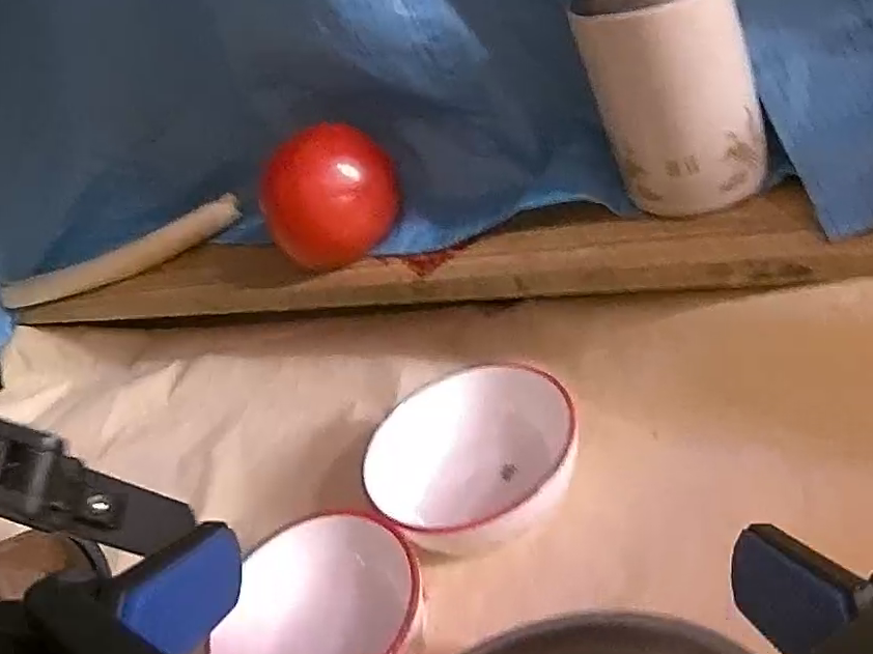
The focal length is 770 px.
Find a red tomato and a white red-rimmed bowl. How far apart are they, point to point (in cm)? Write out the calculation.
Red tomato: at (330, 202), depth ≈ 34.9 cm
White red-rimmed bowl: at (468, 464), depth ≈ 32.9 cm
Gap in the image plane ≈ 13.4 cm
Depth gap = 34.9 − 32.9 = 2.0 cm
Distance = √(gap in the image plane² + depth gap²) = √(13.4² + 2.0²) = 13.5 cm
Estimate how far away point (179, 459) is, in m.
0.418
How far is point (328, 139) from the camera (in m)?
0.351
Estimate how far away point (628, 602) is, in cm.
25.5
